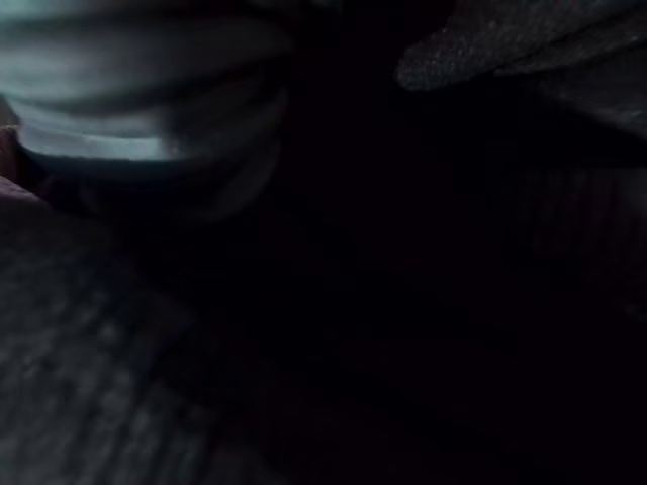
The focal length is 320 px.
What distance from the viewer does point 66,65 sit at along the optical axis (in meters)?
0.045

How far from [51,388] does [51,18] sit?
5.4 centimetres

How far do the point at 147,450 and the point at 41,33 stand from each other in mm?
58

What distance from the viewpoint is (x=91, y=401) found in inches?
1.74

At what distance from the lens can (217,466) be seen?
4.7 cm

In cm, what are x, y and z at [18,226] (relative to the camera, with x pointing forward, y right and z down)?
(5.2, -4.8, -0.5)

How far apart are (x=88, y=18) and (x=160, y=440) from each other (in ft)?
0.194

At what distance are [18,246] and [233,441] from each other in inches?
1.80

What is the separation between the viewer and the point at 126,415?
45 mm

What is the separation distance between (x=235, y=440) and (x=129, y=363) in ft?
0.063

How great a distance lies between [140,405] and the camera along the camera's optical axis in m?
0.045

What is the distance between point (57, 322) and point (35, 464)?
25 millimetres

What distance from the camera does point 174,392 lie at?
0.155ft

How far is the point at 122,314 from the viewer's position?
0.048 metres

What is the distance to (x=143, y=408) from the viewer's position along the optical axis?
4.5cm

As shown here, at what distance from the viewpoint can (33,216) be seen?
53 millimetres

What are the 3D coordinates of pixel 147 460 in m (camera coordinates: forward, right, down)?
(0.045, -0.023, 0.028)

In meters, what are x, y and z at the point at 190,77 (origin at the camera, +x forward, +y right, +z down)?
(0.053, -0.020, -0.030)
